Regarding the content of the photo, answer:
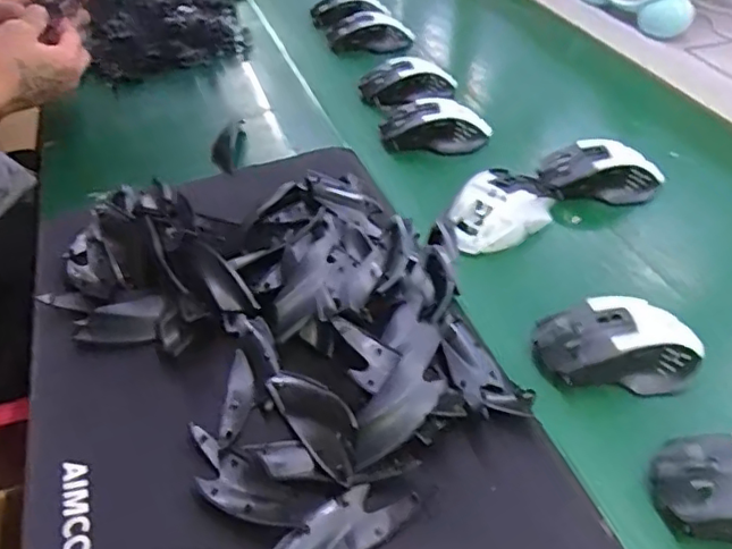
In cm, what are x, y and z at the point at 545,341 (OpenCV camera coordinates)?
(12.5, 4.7, 45.9)

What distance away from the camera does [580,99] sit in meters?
1.194

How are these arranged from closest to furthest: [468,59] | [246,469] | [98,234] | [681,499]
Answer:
[681,499]
[246,469]
[98,234]
[468,59]

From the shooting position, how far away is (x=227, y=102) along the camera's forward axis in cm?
80.3

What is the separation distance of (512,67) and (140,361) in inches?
41.27

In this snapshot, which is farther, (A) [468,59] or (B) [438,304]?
(A) [468,59]

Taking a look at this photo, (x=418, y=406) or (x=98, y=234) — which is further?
(x=98, y=234)

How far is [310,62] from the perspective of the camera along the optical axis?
44.16 inches

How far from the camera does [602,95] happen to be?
116.4 centimetres

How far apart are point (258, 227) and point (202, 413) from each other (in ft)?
0.617

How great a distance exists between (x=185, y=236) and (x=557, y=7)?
823mm

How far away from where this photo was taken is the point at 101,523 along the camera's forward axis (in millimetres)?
387

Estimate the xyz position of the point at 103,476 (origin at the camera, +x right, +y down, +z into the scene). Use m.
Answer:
(-0.161, 0.124, 0.411)

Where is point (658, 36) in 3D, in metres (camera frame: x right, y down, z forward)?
(0.407, -0.330, 0.907)

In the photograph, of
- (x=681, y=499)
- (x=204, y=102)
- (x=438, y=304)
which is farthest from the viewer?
(x=204, y=102)

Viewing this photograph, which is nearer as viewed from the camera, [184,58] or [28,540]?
[28,540]

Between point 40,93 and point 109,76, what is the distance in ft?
0.528

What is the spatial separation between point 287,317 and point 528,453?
18.4cm

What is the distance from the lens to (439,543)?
0.361 meters

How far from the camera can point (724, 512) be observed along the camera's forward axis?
1.140ft

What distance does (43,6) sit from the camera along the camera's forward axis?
0.705 m

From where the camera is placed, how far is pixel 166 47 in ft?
2.833

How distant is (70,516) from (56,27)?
53.4cm
